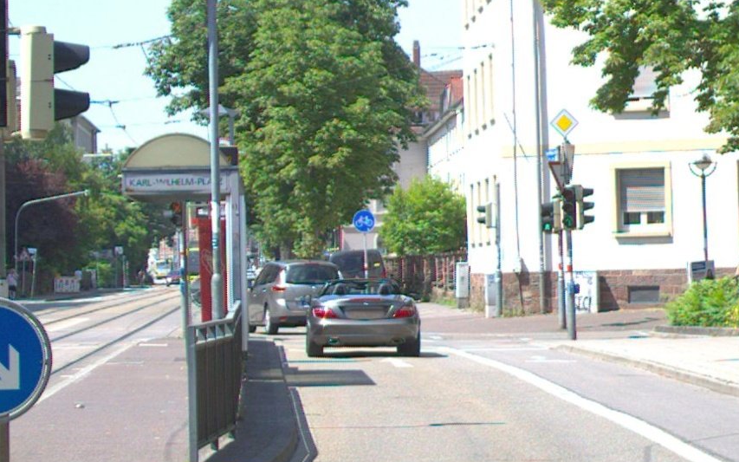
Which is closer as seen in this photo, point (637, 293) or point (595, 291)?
point (595, 291)

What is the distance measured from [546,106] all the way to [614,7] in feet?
25.5

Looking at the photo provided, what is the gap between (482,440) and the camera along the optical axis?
2541 centimetres

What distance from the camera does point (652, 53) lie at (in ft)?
211

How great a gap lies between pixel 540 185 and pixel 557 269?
206 cm

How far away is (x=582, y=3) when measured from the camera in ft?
215

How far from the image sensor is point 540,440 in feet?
83.5

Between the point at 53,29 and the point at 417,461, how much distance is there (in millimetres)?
7221

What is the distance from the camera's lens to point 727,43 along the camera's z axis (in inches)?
2512

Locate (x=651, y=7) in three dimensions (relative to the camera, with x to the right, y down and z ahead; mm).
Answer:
(6158, -4845, 64680)

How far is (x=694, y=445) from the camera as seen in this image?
80.6 feet

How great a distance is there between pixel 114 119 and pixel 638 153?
55.2 m

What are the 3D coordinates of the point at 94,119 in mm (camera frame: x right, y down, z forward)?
(-1537, -624, 16781)

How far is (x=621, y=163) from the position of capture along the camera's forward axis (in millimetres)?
71591

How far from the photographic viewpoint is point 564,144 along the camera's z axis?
7202 centimetres

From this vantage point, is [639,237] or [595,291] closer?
[595,291]

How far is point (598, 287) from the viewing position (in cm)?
5859

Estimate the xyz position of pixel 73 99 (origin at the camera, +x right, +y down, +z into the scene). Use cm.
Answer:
(-165, -73, 1671)

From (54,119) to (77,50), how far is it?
0.40 metres

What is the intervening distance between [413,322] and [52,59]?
1215 inches
